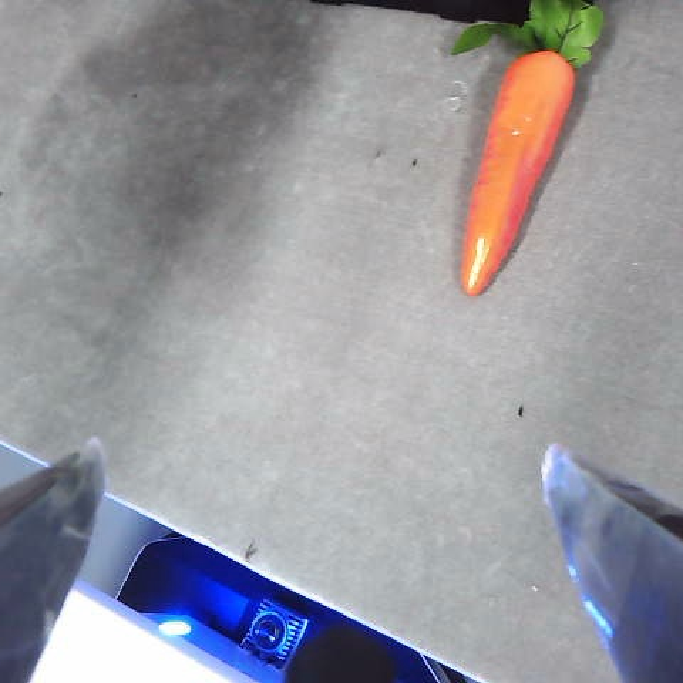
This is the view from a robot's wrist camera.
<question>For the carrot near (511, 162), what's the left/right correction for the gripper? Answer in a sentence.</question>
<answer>Laterally, the carrot near (511, 162) lies away from the gripper tips by 9.8 centimeters to the right.</answer>
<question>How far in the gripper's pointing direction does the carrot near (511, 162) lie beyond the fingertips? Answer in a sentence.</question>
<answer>The approach depth from the fingertips to the carrot near (511, 162) is about 24.0 centimeters.</answer>
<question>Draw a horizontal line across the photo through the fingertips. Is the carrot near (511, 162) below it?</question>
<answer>No.</answer>
